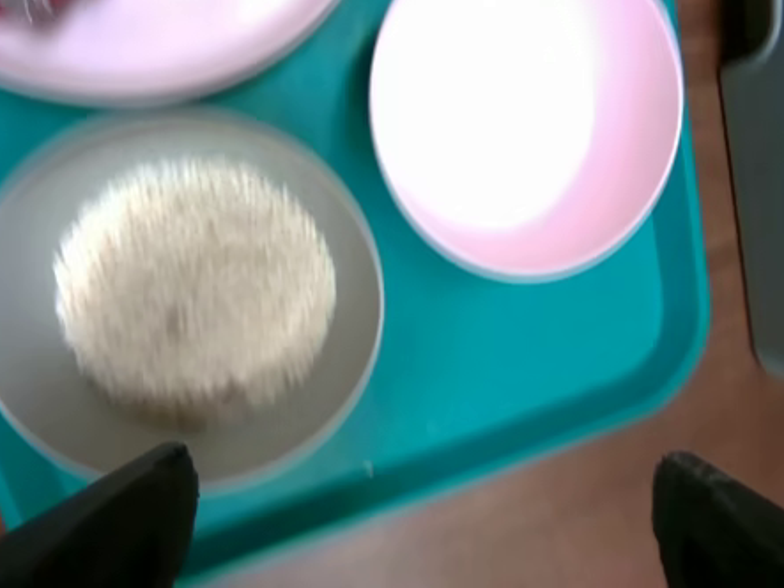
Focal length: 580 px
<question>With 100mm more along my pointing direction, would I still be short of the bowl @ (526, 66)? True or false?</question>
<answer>True.</answer>
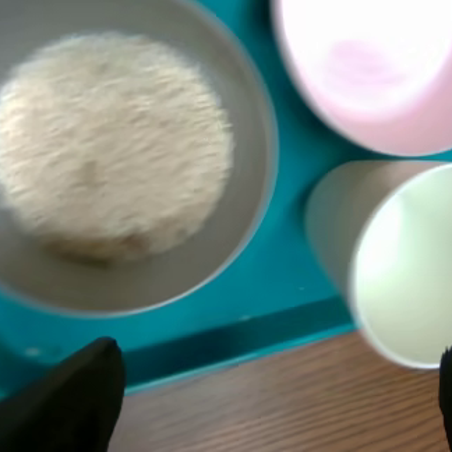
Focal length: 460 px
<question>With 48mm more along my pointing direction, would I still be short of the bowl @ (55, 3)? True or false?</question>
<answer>True.</answer>
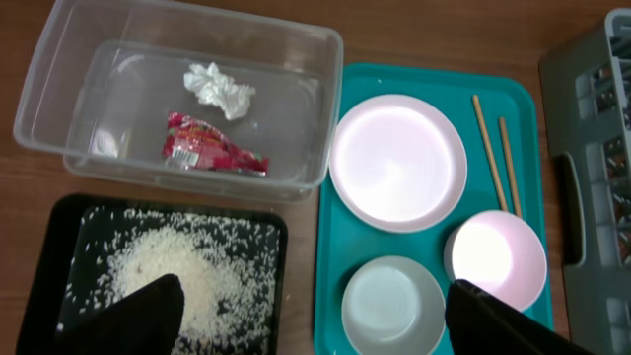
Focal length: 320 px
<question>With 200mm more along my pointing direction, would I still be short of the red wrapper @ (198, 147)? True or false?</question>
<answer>True.</answer>
